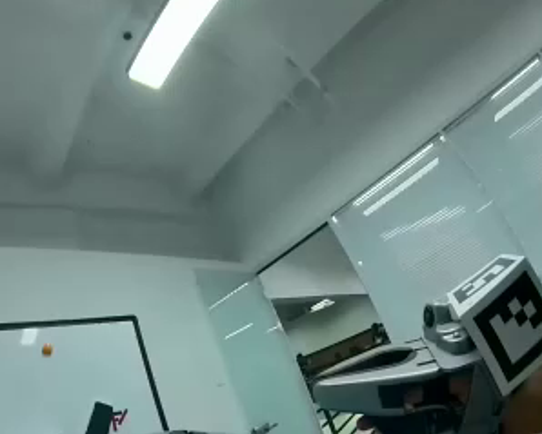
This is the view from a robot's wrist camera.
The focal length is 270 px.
distance the spot at pixel <108, 253> and the spot at pixel <8, 160>
(in m)
1.11 m.
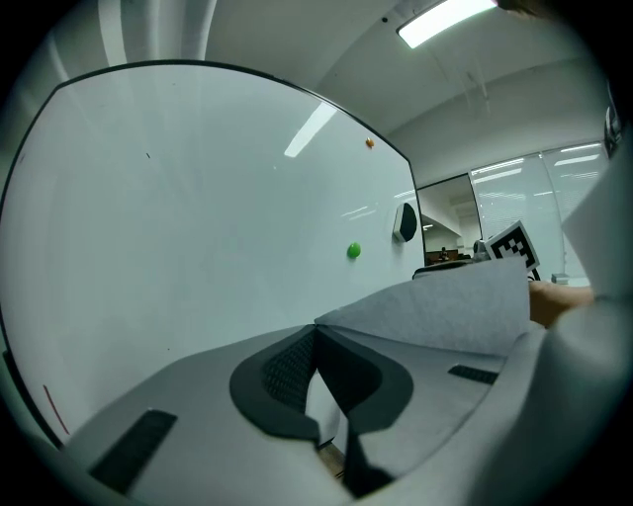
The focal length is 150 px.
distance the spot at pixel <286, 125> and the spot at pixel <307, 144>
(in m)
0.05 m.
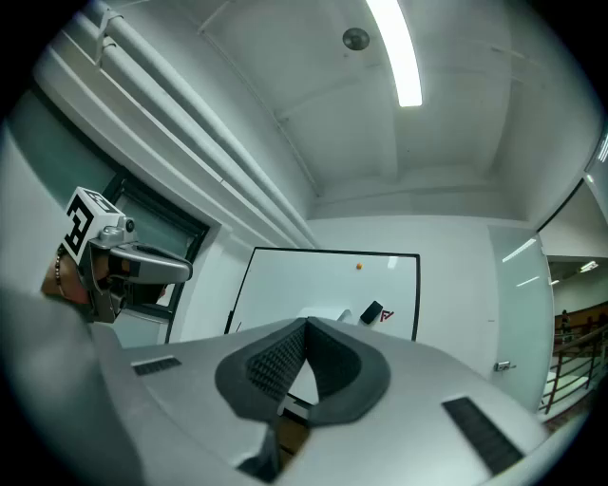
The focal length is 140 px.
distance the spot at pixel <388, 217> and the spot at pixel <379, 170>
(in m)
0.88 m.
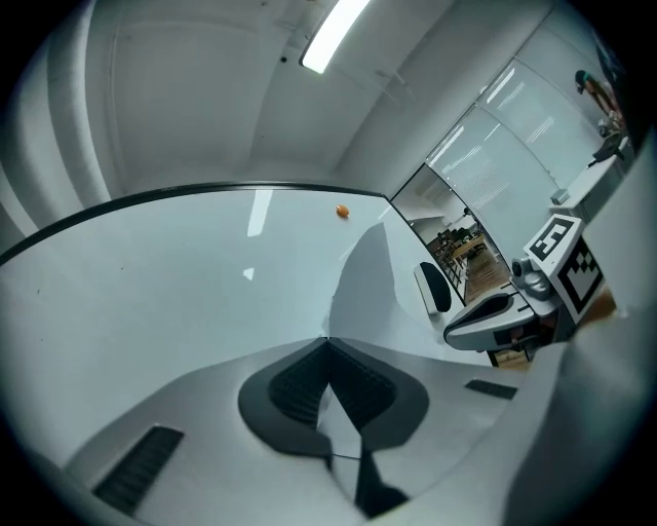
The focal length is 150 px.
distance the spot at pixel <408, 209> and the spot at pixel <394, 262>
(in m)
2.62 m.
